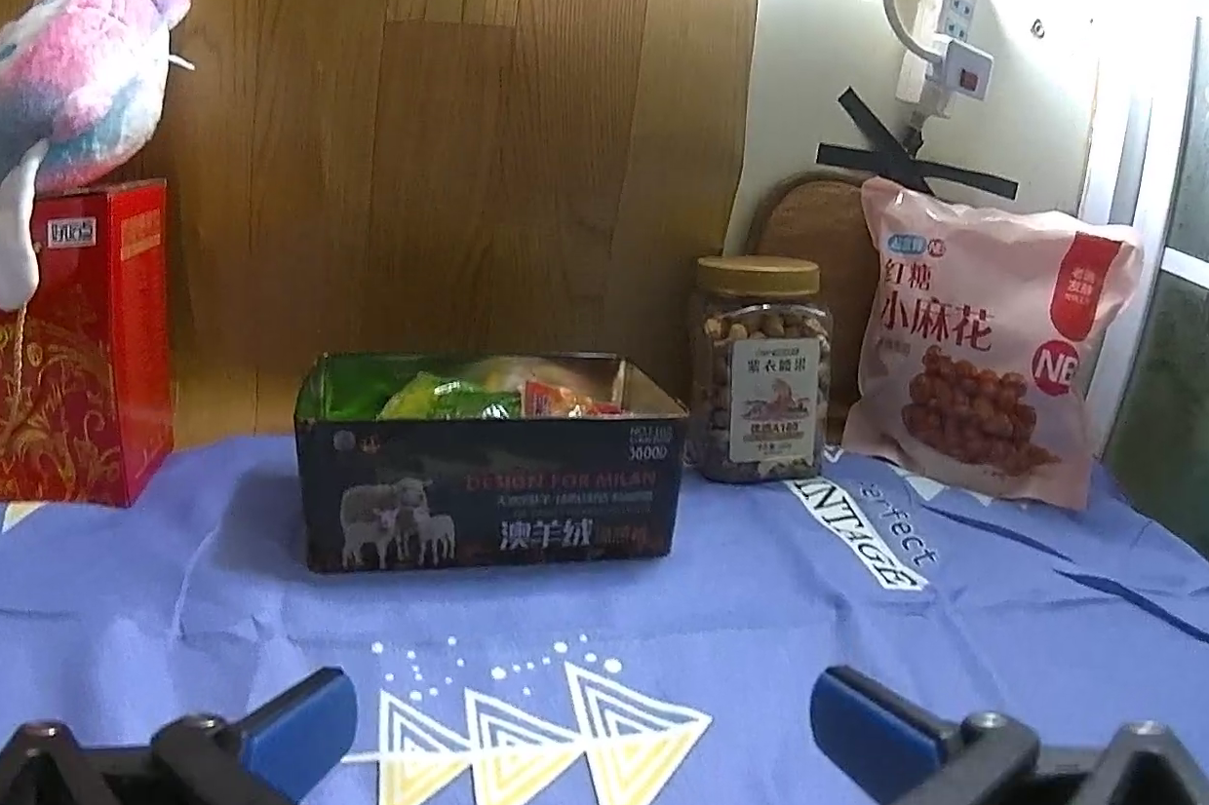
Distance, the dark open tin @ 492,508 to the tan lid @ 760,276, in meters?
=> 0.240 m
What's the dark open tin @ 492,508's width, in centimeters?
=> 19.4 cm
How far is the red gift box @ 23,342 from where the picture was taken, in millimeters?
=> 319 mm
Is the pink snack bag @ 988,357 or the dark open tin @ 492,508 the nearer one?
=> The dark open tin
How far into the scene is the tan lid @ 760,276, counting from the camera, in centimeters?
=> 45.5 cm
